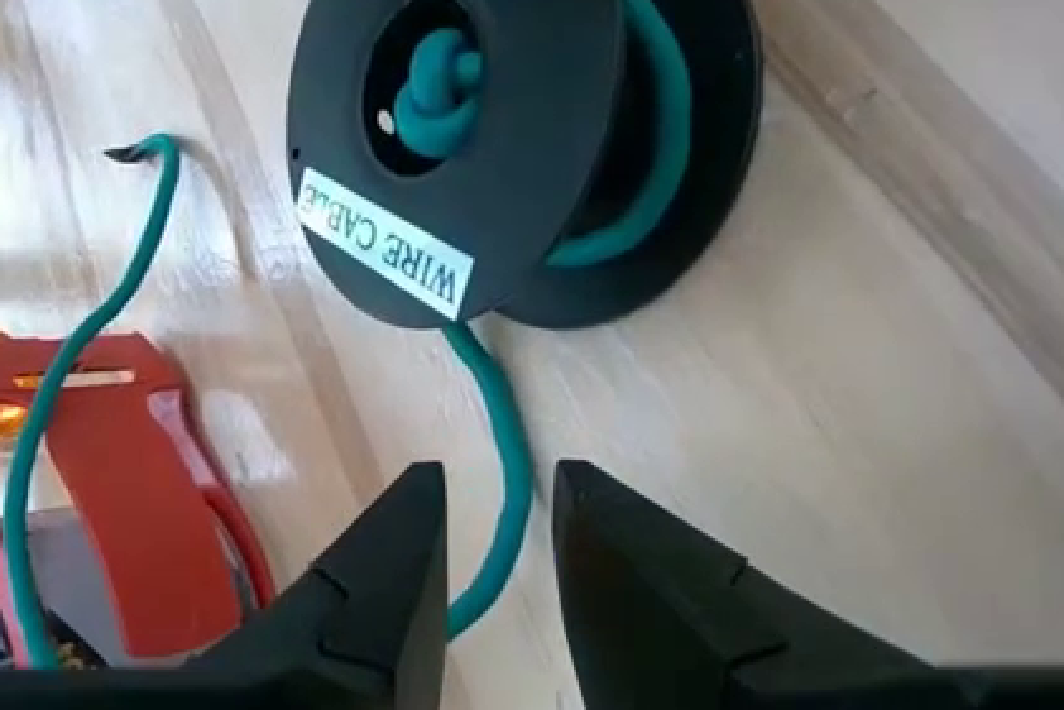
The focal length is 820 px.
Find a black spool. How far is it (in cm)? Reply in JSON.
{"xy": [542, 175], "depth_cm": 10.2}
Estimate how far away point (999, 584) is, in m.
0.093
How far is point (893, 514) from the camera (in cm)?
10.1
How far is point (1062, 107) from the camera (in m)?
0.088
